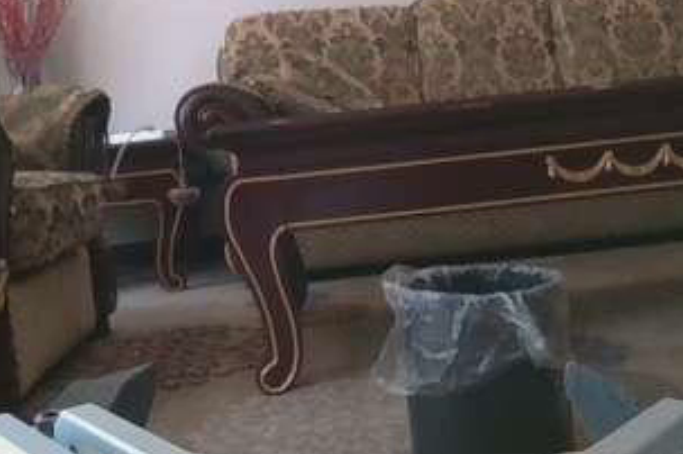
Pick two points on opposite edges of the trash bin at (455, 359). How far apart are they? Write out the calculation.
Actual size ≈ 25.2 cm
Edges: (375, 361), (566, 357)
Apparent size = sqrt((566 - 375)^2 + (361 - 357)^2) = 191 px
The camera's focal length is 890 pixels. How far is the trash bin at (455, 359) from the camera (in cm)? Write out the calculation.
Depth = focal length * actual size / apparent size = 890 * 25.2 / 191 = 117.4 cm
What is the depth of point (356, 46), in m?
3.424
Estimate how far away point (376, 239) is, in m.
2.715
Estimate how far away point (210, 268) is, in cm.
331.1
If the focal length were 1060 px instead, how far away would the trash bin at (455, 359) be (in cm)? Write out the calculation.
Depth = focal length * actual size / apparent size = 1060 * 25.2 / 191 = 139.9 cm
